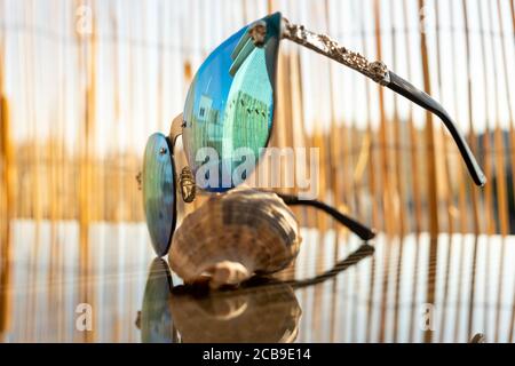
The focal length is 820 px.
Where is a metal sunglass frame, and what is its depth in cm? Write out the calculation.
Pixel: (365, 70)
Edges: (177, 116), (450, 118)
Span in pixels = sqrt((450 - 177)^2 + (118 - 116)^2) = 273 px
True span: about 10.2 cm
Distance = focal length * true span / span in pixels = 820 * 10.2 / 273 = 30.6 cm
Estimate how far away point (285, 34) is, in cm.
26.8
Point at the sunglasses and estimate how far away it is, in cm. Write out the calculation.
Pixel: (248, 122)
Edges: (145, 164), (386, 68)
Span in pixels = sqrt((386 - 145)^2 + (164 - 68)^2) = 259 px
True span: about 9.2 cm
Distance = focal length * true span / span in pixels = 820 * 9.2 / 259 = 29.1 cm
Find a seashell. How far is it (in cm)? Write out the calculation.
Pixel: (235, 238)
Edges: (168, 257), (296, 221)
Span in pixels = sqrt((296 - 168)^2 + (257 - 221)^2) = 133 px
True span: about 4.2 cm
Distance = focal length * true span / span in pixels = 820 * 4.2 / 133 = 25.9 cm
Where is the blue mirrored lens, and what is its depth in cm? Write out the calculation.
Pixel: (231, 109)
Edges: (206, 189), (266, 17)
Span in pixels = sqrt((266 - 206)^2 + (189 - 17)^2) = 182 px
True span: about 6.4 cm
Distance = focal length * true span / span in pixels = 820 * 6.4 / 182 = 28.8 cm
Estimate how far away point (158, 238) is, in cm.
34.5
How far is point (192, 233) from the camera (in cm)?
25.9
